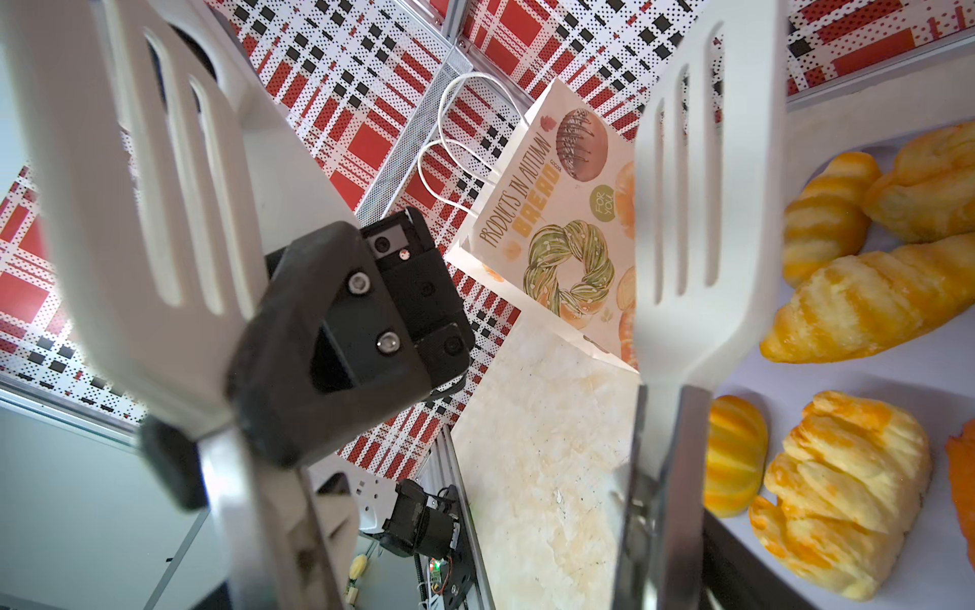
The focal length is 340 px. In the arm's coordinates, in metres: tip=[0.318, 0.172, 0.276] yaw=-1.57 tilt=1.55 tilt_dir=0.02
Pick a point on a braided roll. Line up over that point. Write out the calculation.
Braided roll: pixel (827, 223)
Where the gripper would land: (490, 493)
Offset right in the image ~ 0.181 m
Offset up in the image ~ 0.221 m
Image right, in the arm's axes = (cos(yaw), sin(yaw)) = (cos(-1.57), sin(-1.57)) = (0.001, -1.000)
Image up, in the arm's axes = (-sin(yaw), cos(yaw)) = (1.000, 0.001)
Move = offset right * image right + offset up * image up = 0.181 * (0.001, -1.000) + 0.221 * (1.000, 0.001) = (0.221, -0.181) m
Goal = tip + move = (0.318, 0.172) + (0.221, -0.181) = (0.539, -0.009) m
Length of the move = sqrt(0.221**2 + (-0.181)**2) = 0.286 m
Lined up before moving (within 0.02 m)? 0.286 >= 0.02, so no
